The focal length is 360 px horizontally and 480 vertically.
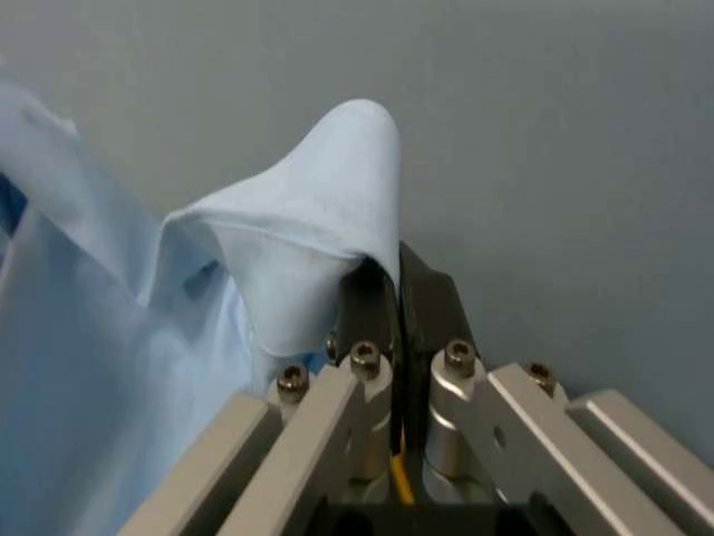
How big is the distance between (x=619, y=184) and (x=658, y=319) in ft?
0.40

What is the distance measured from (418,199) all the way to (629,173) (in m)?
0.18

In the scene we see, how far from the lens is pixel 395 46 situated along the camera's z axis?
0.31m

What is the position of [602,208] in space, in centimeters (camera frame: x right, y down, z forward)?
(21.7, -4.1, 31.3)

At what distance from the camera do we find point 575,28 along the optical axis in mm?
262

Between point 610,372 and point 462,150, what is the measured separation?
25.5cm

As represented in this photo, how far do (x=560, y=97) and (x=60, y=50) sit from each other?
0.57 m

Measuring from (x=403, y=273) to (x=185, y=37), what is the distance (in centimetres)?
37.6

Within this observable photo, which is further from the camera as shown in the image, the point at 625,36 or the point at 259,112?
the point at 259,112

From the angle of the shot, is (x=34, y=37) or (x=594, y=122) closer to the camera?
(x=594, y=122)

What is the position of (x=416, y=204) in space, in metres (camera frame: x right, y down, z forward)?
(0.066, -0.052, 0.381)

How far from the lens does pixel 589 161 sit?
0.980 feet

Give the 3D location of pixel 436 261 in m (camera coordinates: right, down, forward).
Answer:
(0.092, -0.007, 0.405)

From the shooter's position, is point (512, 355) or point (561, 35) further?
point (512, 355)

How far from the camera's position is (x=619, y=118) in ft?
0.91

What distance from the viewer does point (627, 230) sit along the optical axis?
0.32 m

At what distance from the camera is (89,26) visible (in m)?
0.42

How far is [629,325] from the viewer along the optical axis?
1.180 feet

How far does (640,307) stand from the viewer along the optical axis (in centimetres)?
34.5

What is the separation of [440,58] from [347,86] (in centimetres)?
8.9

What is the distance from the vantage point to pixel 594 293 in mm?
356
